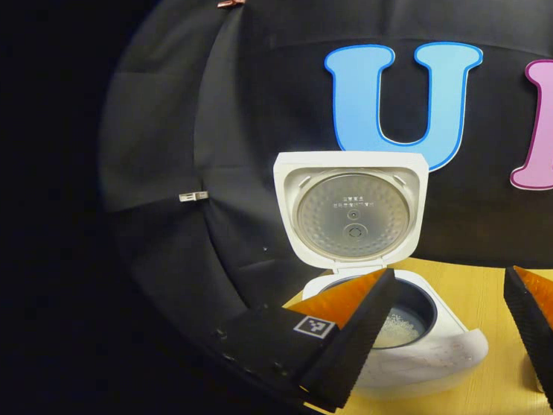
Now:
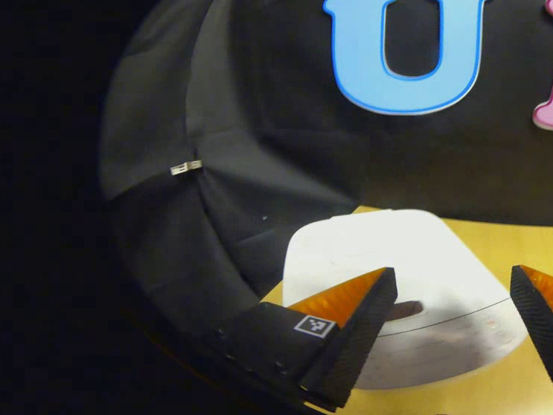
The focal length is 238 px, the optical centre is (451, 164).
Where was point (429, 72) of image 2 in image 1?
[418, 139]
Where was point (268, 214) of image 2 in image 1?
[269, 246]
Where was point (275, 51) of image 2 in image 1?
[280, 101]
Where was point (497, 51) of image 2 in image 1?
[479, 119]
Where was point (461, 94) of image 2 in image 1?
[446, 161]
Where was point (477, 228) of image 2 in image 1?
[462, 270]
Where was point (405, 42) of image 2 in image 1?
[397, 107]
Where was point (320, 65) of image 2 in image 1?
[322, 122]
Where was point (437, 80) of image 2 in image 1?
[425, 146]
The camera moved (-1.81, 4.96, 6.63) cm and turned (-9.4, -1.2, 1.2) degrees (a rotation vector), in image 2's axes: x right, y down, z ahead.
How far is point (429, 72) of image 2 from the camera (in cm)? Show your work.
Match in image 1: (418, 139)
Lens distortion: too large to triangulate
Estimated depth ≈ 39.9 cm
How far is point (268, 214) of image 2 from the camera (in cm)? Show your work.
Match in image 1: (269, 246)
Lens distortion: too large to triangulate
Estimated depth ≈ 56.9 cm
